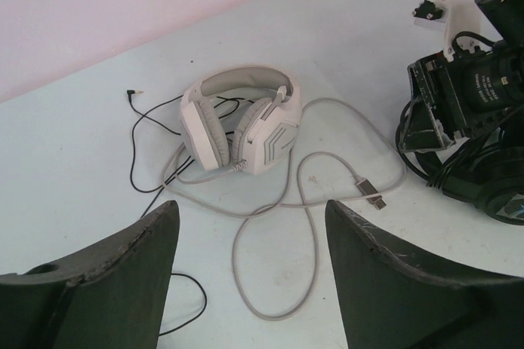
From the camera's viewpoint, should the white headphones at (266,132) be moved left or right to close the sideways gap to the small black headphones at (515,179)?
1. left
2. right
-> 2. right
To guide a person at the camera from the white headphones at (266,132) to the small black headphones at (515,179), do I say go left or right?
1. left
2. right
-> 2. right
